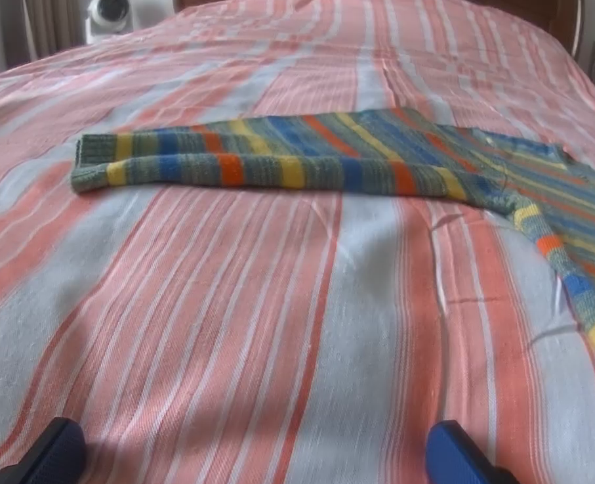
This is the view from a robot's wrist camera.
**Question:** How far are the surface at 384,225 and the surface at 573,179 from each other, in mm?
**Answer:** 245

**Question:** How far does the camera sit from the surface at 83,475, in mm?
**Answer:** 77

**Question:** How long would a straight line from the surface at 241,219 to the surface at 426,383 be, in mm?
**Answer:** 103

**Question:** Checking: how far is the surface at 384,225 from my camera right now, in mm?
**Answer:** 183

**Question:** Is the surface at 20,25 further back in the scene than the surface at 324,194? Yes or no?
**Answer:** yes

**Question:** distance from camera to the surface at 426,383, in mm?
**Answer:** 111

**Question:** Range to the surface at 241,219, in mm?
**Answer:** 176

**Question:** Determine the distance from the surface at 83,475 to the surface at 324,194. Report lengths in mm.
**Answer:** 162

